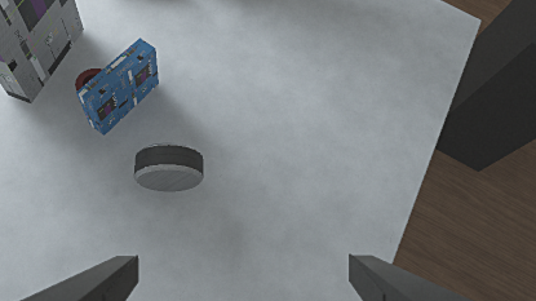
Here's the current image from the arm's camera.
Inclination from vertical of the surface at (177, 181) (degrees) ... 0°
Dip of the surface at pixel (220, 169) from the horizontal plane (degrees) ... 0°
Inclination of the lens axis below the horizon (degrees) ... 63°
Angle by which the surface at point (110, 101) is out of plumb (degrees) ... 0°
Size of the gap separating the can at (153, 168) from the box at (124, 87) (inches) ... 2.8 inches
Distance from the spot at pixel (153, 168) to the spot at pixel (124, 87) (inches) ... 5.1 inches
